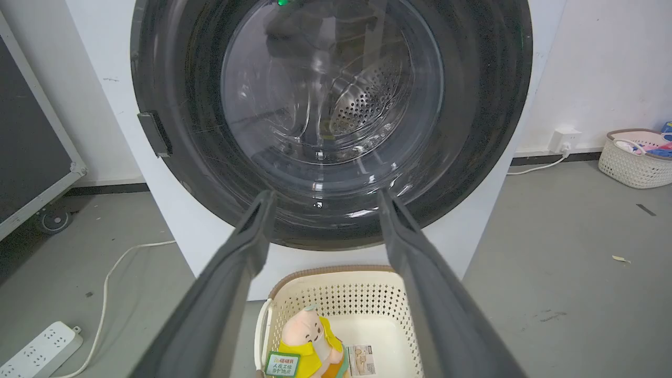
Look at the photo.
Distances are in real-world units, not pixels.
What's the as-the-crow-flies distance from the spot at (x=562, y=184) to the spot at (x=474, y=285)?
roughly 66.2 cm
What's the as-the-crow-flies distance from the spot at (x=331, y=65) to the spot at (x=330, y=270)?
roughly 38.0 cm
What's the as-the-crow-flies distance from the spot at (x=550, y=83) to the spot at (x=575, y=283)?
roughly 68.4 cm
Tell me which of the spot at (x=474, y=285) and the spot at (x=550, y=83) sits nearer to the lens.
the spot at (x=474, y=285)
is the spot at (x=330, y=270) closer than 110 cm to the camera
yes
